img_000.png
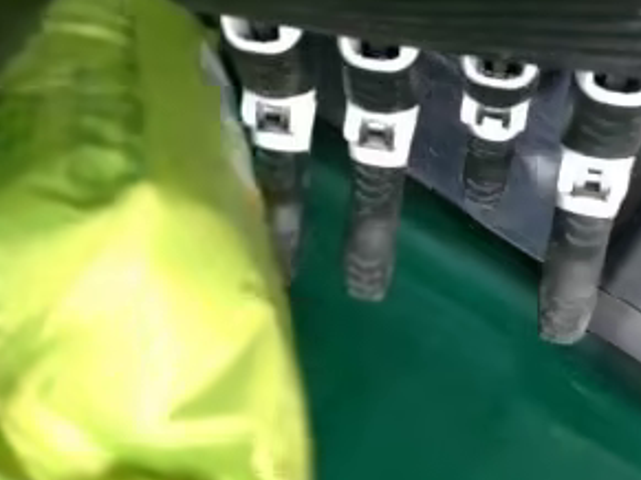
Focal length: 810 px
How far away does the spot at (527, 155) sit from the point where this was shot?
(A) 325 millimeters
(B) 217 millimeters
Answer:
(B) 217 millimeters
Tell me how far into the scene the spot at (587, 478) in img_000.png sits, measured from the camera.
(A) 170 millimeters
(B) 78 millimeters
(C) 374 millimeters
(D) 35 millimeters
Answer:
(A) 170 millimeters
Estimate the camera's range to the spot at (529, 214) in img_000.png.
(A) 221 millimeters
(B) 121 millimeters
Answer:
(A) 221 millimeters
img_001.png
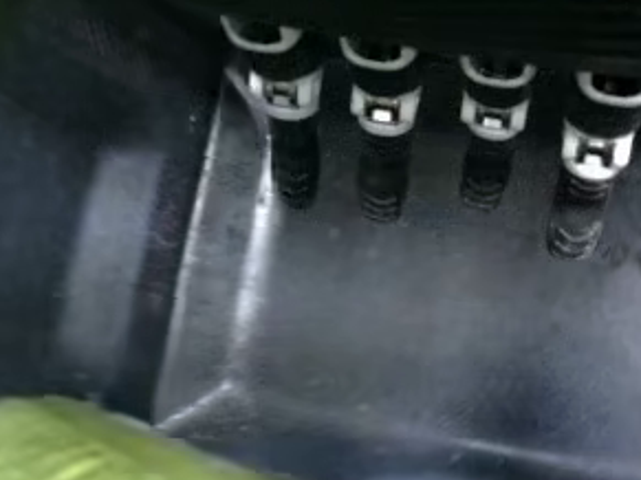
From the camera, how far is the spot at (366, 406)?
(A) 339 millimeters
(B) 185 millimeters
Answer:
(A) 339 millimeters
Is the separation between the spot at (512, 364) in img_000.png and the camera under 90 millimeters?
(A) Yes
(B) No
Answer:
(B) No
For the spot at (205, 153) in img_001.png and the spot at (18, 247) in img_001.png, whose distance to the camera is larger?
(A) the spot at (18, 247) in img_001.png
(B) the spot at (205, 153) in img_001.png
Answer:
(B) the spot at (205, 153) in img_001.png
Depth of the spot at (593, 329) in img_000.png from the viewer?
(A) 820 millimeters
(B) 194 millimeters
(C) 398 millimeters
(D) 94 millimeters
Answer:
(B) 194 millimeters
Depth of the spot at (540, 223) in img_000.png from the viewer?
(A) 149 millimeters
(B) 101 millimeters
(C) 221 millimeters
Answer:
(C) 221 millimeters
